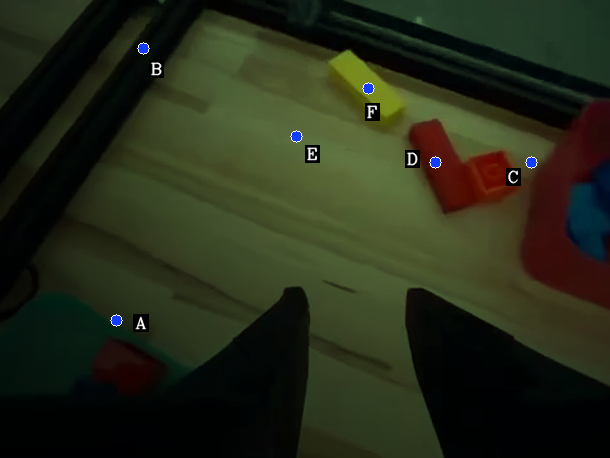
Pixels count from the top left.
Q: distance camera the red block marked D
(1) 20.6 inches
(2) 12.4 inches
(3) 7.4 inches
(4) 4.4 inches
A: (2) 12.4 inches
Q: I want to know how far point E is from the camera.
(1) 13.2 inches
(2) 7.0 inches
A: (1) 13.2 inches
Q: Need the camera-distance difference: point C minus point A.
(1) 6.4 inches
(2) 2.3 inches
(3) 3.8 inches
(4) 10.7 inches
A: (2) 2.3 inches
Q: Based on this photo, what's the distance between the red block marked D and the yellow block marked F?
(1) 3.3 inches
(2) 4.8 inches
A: (1) 3.3 inches
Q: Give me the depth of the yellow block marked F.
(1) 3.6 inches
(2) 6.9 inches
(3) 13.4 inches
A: (3) 13.4 inches
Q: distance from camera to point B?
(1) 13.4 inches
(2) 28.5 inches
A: (1) 13.4 inches
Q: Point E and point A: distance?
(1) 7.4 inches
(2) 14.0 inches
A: (1) 7.4 inches
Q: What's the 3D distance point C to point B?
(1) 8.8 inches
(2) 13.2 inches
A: (2) 13.2 inches
